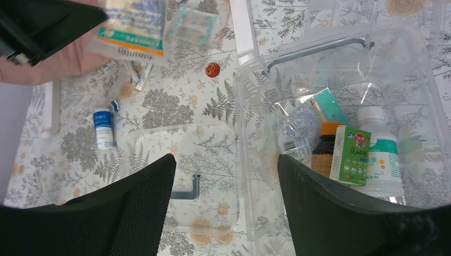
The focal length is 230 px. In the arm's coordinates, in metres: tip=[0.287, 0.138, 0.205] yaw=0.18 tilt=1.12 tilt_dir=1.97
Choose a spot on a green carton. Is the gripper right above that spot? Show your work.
Green carton: pixel (351, 148)
Spot straight below the gripper: (287, 168)
Offset right in the image ≈ 0.080 m
Offset up in the image ≈ 0.017 m
Image right, in the arm's axes = (cos(yaw), sin(yaw)) = (cos(0.18), sin(0.18)) = (0.984, 0.179)
Image up, in the arm's axes = (-sin(yaw), cos(yaw)) = (-0.179, 0.984)
Move = offset right × image right + offset up × image up = 0.080 × (0.984, 0.179) + 0.017 × (-0.179, 0.984) = (0.076, 0.031) m
Goal = tip + move = (0.287, 0.138) + (0.076, 0.031) = (0.363, 0.169) m
Length of the move = √(0.076² + 0.031²) = 0.082 m
Lined up (within 0.02 m)? 0.082 ≥ 0.02, so no
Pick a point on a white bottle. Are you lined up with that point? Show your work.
White bottle: pixel (384, 181)
Spot straight below the gripper: (287, 168)
Offset right in the image ≈ 0.107 m
Offset up in the image ≈ -0.016 m
Image right, in the arm's axes = (cos(yaw), sin(yaw)) = (cos(0.18), sin(0.18)) = (0.984, 0.179)
Image up, in the arm's axes = (-sin(yaw), cos(yaw)) = (-0.179, 0.984)
Move = offset right × image right + offset up × image up = 0.107 × (0.984, 0.179) + (-0.016) × (-0.179, 0.984) = (0.108, 0.003) m
Goal = tip + move = (0.287, 0.138) + (0.108, 0.003) = (0.395, 0.141) m
Length of the move = √(0.108² + 0.003²) = 0.108 m
Lined up (within 0.02 m)? 0.108 ≥ 0.02, so no
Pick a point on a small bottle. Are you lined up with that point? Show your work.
Small bottle: pixel (323, 151)
Spot straight below the gripper: (287, 168)
Offset right in the image ≈ 0.052 m
Offset up in the image ≈ 0.017 m
Image right, in the arm's axes = (cos(yaw), sin(yaw)) = (cos(0.18), sin(0.18)) = (0.984, 0.179)
Image up, in the arm's axes = (-sin(yaw), cos(yaw)) = (-0.179, 0.984)
Move = offset right × image right + offset up × image up = 0.052 × (0.984, 0.179) + 0.017 × (-0.179, 0.984) = (0.048, 0.026) m
Goal = tip + move = (0.287, 0.138) + (0.048, 0.026) = (0.335, 0.164) m
Length of the move = √(0.048² + 0.026²) = 0.055 m
Lined up (within 0.02 m)? 0.055 ≥ 0.02, so no
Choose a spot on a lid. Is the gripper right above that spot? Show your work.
Lid: pixel (201, 144)
Spot straight below the gripper: (287, 168)
Offset right in the image ≈ -0.141 m
Offset up in the image ≈ 0.044 m
Image right, in the arm's axes = (cos(yaw), sin(yaw)) = (cos(0.18), sin(0.18)) = (0.984, 0.179)
Image up, in the arm's axes = (-sin(yaw), cos(yaw)) = (-0.179, 0.984)
Move = offset right × image right + offset up × image up = -0.141 × (0.984, 0.179) + 0.044 × (-0.179, 0.984) = (-0.147, 0.018) m
Goal = tip + move = (0.287, 0.138) + (-0.147, 0.018) = (0.140, 0.156) m
Length of the move = √((-0.147)² + 0.018²) = 0.148 m
Lined up (within 0.02 m)? 0.148 ≥ 0.02, so no
